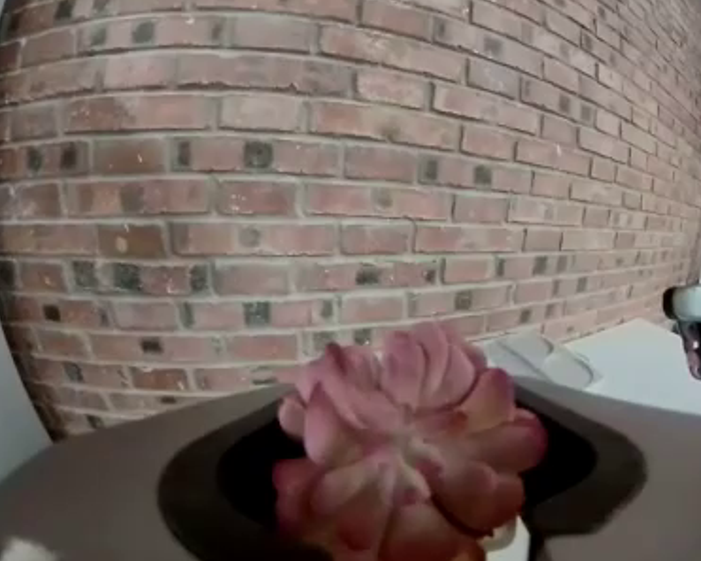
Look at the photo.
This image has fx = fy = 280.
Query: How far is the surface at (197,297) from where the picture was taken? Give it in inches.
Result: Close to 16.6in.
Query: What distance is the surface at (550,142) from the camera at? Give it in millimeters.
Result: About 436mm from the camera.
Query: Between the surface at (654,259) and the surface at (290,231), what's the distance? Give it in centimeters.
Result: About 115.2cm apart.
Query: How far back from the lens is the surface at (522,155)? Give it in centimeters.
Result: I'd say 43.4cm.
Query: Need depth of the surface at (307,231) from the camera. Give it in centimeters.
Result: The surface at (307,231) sits about 41.9cm away.
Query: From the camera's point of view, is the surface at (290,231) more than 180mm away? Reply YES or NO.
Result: YES
